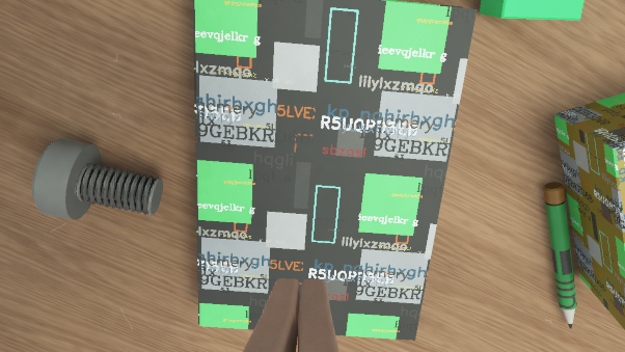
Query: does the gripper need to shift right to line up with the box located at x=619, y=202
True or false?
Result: True.
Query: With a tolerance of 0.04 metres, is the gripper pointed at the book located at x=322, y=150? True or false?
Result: True.
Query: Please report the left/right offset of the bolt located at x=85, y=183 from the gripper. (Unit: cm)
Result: Left by 11.0 centimetres.
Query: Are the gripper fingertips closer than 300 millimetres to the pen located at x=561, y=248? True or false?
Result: True.
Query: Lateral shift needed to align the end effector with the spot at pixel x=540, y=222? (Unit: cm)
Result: Right by 12.4 centimetres.
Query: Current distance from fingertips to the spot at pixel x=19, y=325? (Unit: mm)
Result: 239 millimetres.
